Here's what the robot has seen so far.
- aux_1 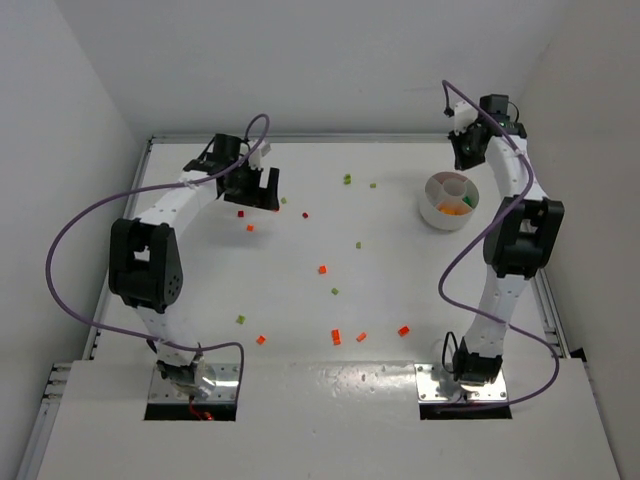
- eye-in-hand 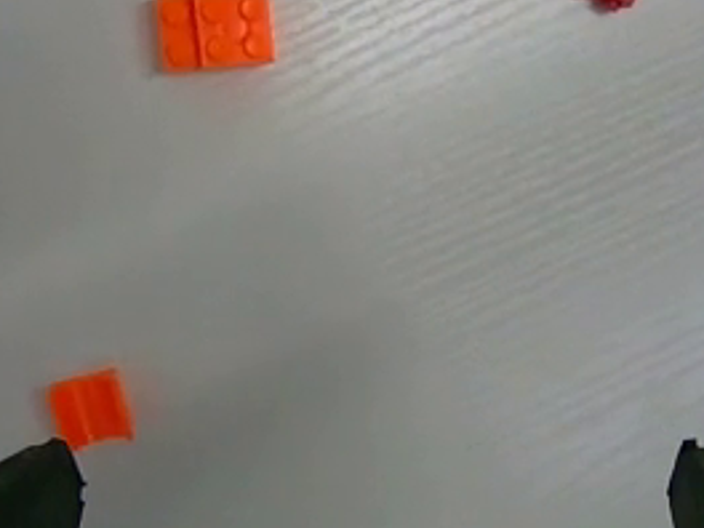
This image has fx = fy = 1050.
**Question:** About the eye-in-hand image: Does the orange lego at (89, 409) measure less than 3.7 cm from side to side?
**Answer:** yes

